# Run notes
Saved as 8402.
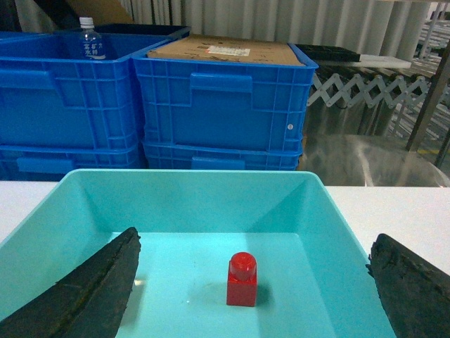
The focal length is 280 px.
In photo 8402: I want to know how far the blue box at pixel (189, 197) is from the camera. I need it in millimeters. About 377 millimeters.
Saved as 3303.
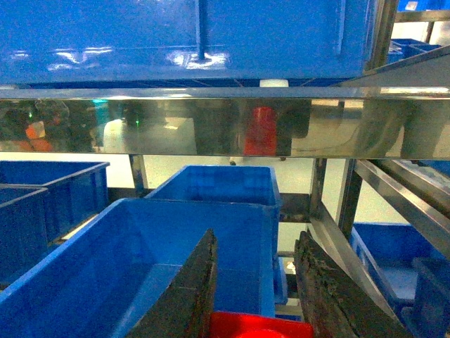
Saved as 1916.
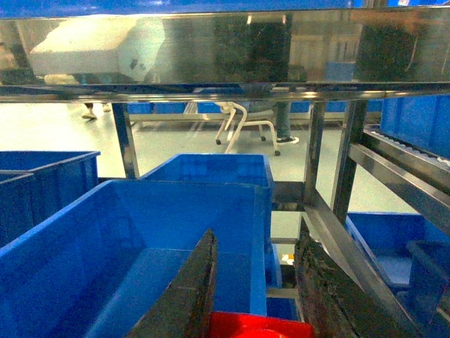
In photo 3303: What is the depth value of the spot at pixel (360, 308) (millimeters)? About 66 millimeters.
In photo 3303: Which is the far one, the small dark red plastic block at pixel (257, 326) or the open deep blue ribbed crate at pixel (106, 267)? The open deep blue ribbed crate.
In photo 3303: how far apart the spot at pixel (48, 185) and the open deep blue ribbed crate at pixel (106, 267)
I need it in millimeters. About 367 millimeters.
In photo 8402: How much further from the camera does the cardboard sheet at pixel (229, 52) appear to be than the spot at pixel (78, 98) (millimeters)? About 159 millimeters.
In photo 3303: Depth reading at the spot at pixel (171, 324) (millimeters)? About 61 millimeters.
